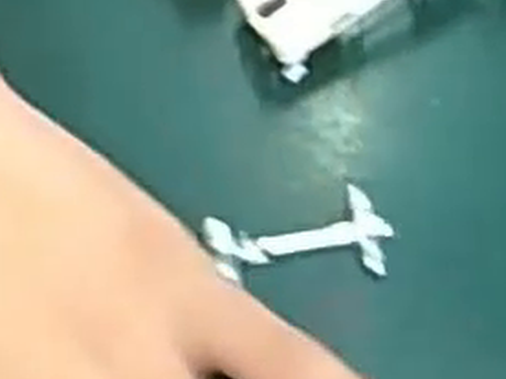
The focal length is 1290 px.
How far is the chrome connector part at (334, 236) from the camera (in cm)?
28.2
